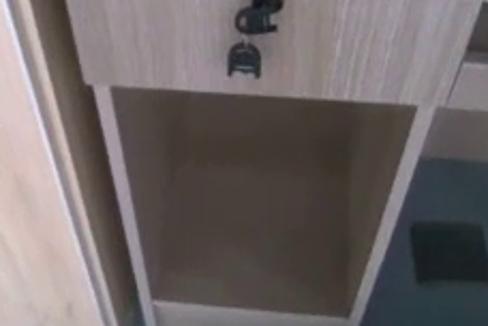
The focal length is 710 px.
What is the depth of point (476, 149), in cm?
115.9
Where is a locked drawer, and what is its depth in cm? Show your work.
Pixel: (170, 37)
Edges: (75, 34), (460, 53)
Apparent span = sqrt((460 - 75)**2 + (53 - 34)**2) = 385 px
Physical span ~ 28.7 cm
Depth = focal length * physical span / apparent span = 710 * 28.7 / 385 = 52.9 cm
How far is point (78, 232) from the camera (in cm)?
74.0
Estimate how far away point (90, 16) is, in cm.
52.5
